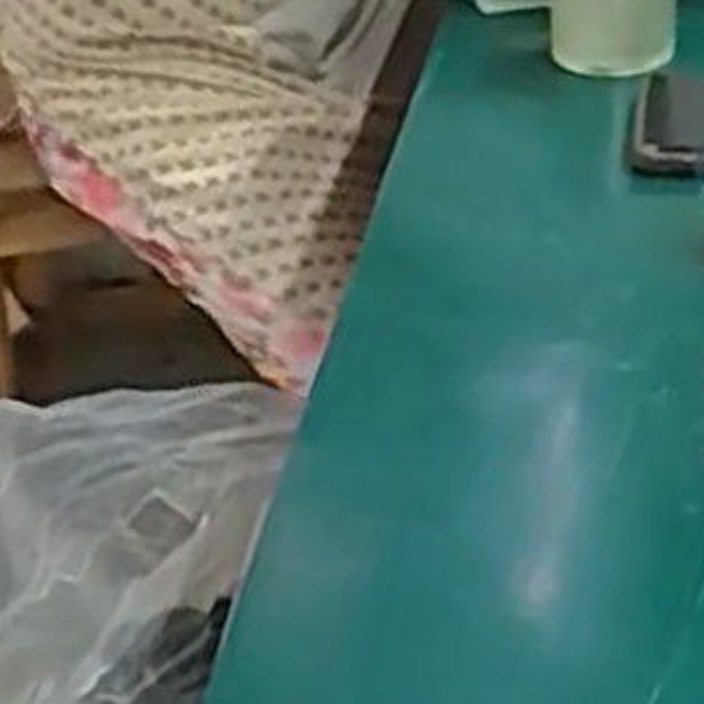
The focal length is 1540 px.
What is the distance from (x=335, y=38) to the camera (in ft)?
3.550

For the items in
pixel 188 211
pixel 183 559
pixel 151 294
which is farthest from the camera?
pixel 151 294

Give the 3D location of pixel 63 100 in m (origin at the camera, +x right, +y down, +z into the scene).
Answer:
(-0.188, -0.165, 1.023)

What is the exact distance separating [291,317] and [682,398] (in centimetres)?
53.3

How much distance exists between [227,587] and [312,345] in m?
0.347

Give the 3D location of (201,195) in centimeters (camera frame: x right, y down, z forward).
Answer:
(-9.5, -9.9, 98.5)

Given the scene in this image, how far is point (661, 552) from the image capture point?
394mm

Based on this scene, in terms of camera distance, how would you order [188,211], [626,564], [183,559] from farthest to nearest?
[188,211], [183,559], [626,564]

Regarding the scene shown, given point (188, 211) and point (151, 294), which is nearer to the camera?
point (188, 211)

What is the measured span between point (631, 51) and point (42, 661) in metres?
0.411

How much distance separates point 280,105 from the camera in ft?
3.316

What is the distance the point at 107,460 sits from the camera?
73.8 centimetres

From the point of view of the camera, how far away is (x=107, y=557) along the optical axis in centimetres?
80.2

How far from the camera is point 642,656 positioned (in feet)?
1.194

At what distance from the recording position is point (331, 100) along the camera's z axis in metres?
1.027

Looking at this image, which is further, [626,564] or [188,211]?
[188,211]

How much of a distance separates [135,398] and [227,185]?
1.098ft

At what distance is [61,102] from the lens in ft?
3.369

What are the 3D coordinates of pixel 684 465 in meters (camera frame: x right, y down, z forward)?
(0.092, 0.031, 0.423)

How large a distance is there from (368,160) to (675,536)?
0.649m

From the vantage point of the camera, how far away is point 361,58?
1.095 meters

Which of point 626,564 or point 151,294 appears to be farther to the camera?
point 151,294

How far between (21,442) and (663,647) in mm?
371
